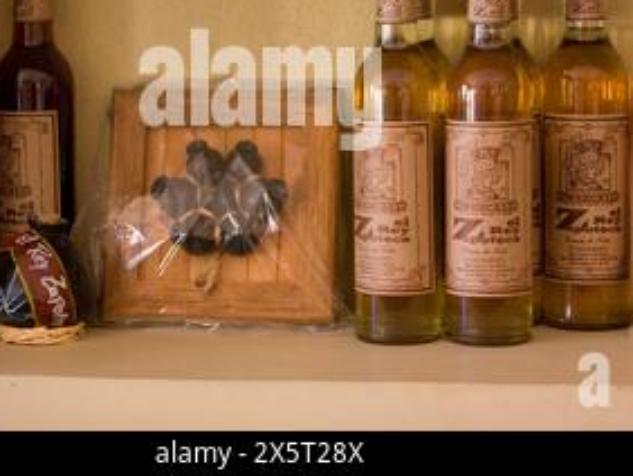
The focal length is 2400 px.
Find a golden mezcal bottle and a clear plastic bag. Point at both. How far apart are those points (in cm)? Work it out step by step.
Golden mezcal bottle: at (490, 160), depth ≈ 176.8 cm
Clear plastic bag: at (221, 225), depth ≈ 187.0 cm
Difference across the image ≈ 20.7 cm
Depth difference = 187.0 − 176.8 = 10.2 cm
Distance = √(difference across the image² + depth difference²) = √(20.7² + 10.2²) = 23.1 cm
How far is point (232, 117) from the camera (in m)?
1.896
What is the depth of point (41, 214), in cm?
188.2
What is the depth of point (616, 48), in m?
1.877
